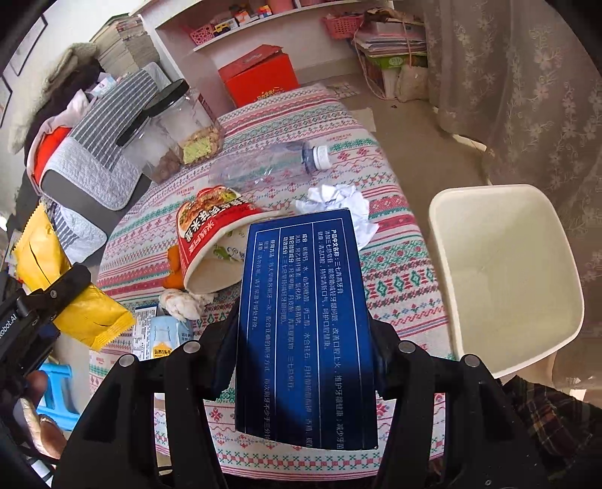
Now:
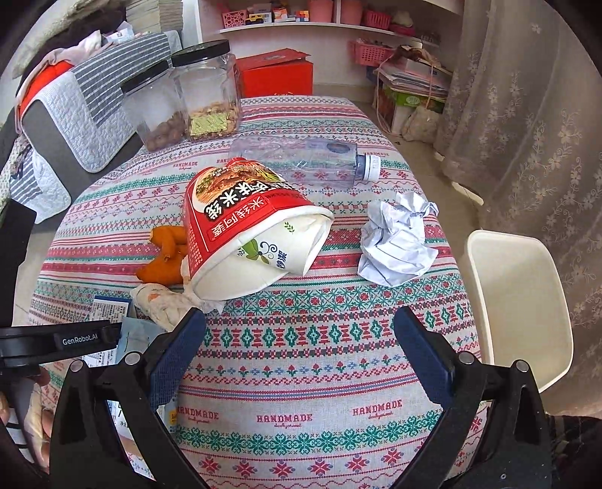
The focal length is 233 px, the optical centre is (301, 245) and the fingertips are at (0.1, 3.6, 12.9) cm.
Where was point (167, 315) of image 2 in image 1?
[177, 308]
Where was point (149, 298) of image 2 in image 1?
[166, 300]
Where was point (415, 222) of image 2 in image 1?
[355, 201]
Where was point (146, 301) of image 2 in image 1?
[164, 302]
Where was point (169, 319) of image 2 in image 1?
[178, 311]
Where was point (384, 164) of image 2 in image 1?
[344, 146]
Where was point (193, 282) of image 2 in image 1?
[185, 285]
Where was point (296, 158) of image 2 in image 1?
[265, 164]
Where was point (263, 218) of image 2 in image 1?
[212, 236]
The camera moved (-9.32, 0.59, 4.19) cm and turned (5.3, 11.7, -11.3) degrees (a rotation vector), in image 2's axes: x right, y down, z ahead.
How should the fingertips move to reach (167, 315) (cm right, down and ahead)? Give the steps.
Match in image 1: (177, 308)
Lens distortion: too large to triangulate
Estimated depth ≈ 14.5 cm
Right of the camera ≈ -9.8 cm
Down from the camera ≈ 5.1 cm
From the fingertips = (right, down, depth) - fingertips = (-9.8, 5.1, 14.5) - (0.1, 3.6, 12.9) = (-9.9, 1.5, 1.6) cm
Between the fingers? no
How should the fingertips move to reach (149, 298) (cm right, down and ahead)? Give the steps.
Match in image 1: (166, 300)
Lens distortion: too large to triangulate
Estimated depth ≈ 14.8 cm
Right of the camera ≈ -11.7 cm
Down from the camera ≈ 4.1 cm
From the fingertips = (right, down, depth) - fingertips = (-11.7, 4.1, 14.8) - (0.1, 3.6, 12.9) = (-11.8, 0.5, 1.9) cm
Between the fingers? no
